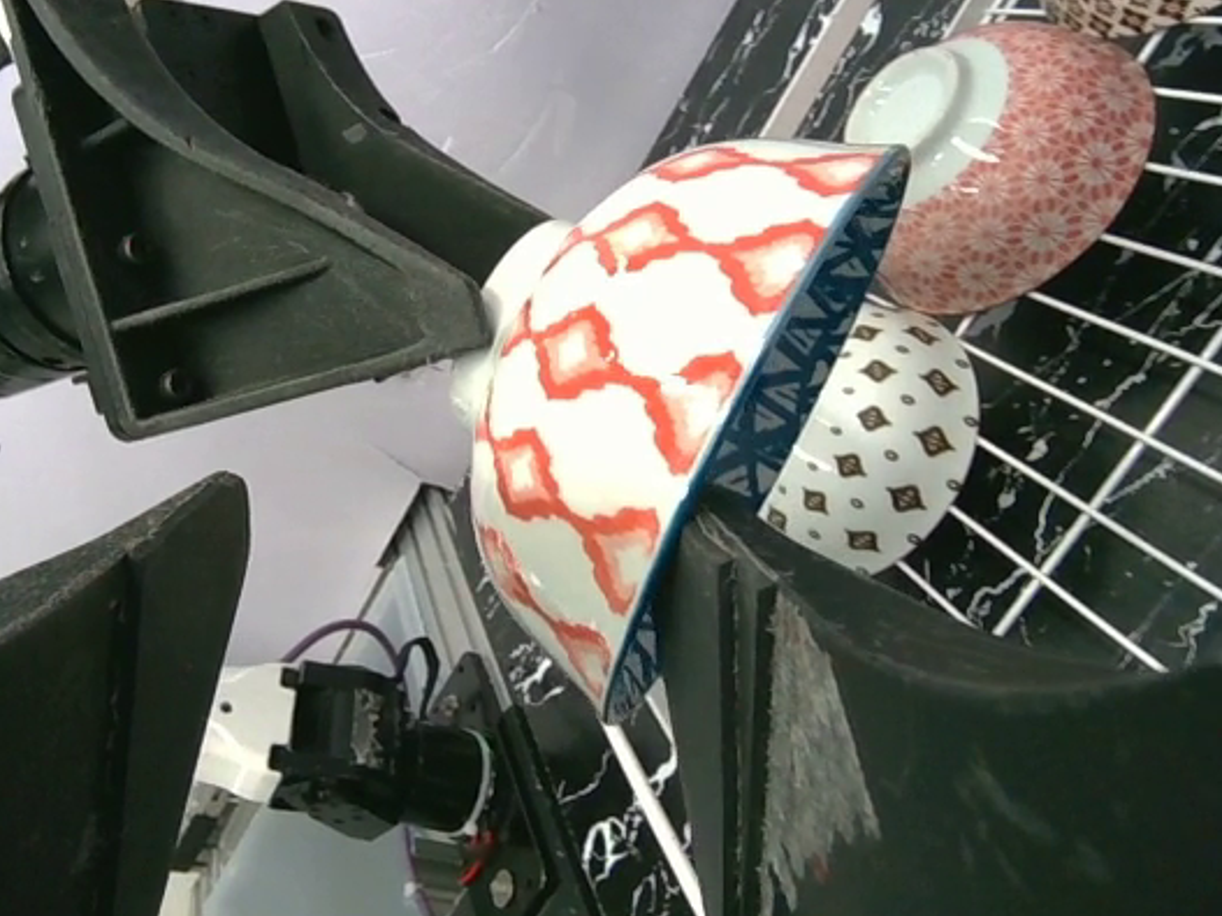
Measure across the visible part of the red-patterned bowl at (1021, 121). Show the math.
Actual span ≈ 9.5 cm
Opposite edges: (981, 29), (1038, 285)
Span in the image = √((1038 − 981)² + (285 − 29)²) = 262 px
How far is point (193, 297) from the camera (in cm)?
19.0
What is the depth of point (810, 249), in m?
0.120
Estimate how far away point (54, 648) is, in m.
0.079
